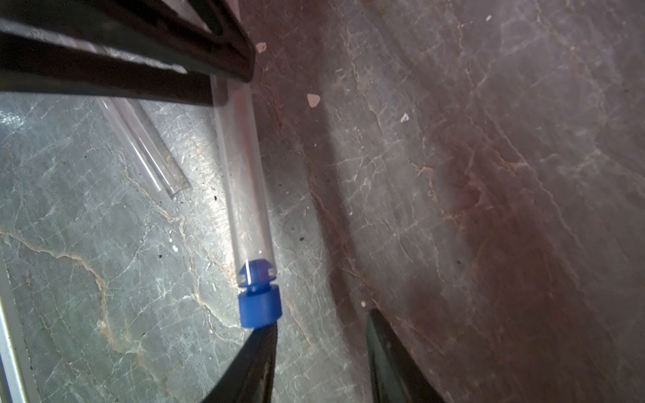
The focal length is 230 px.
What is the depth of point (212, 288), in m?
0.148
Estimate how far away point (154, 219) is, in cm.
15.1
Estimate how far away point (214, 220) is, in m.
0.149
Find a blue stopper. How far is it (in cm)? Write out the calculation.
Position in the image: (259, 307)
Opposite edges: (238, 296), (279, 291)
Size in the image = √((279 − 238)² + (296 − 291)²) = 41 px
Physical size ≈ 1.5 cm
Distance = focal length × physical size / size in the image = 230 × 1.5 / 41 = 8.4 cm
